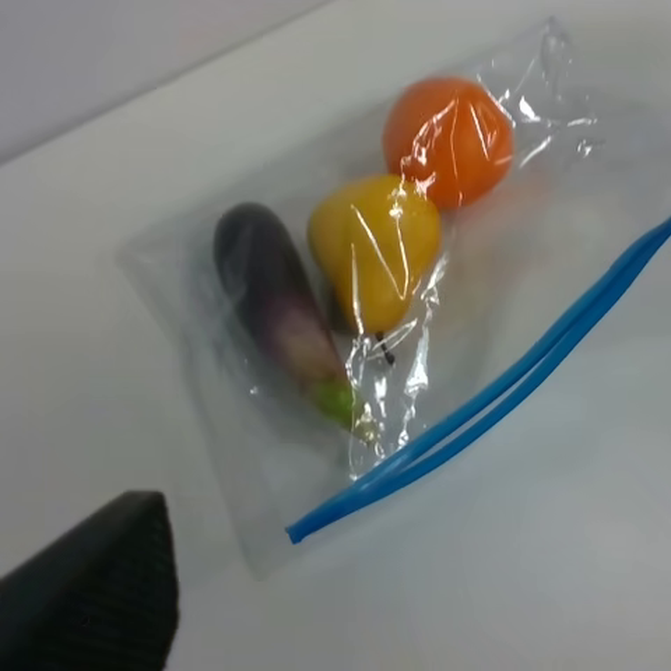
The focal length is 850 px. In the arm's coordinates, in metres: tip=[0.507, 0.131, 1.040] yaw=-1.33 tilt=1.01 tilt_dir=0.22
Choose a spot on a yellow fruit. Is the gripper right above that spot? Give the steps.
Yellow fruit: pixel (383, 264)
Where the gripper would land: below the image
Offset right in the image ≈ -0.032 m
Offset up in the image ≈ 0.232 m
Image right, in the arm's axes = (cos(yaw), sin(yaw)) = (cos(-1.33), sin(-1.33)) = (0.238, -0.971)
Image up, in the arm's axes = (-sin(yaw), cos(yaw)) = (0.971, 0.238)
Move = offset right * image right + offset up * image up = -0.032 * (0.238, -0.971) + 0.232 * (0.971, 0.238) = (0.218, 0.086) m
New position = tip + move = (0.507, 0.131) + (0.218, 0.086) = (0.725, 0.217) m
Length of the move = sqrt(0.218^2 + 0.086^2) = 0.234 m
Lined up (within 0.02 m)? 0.234 >= 0.02, so no
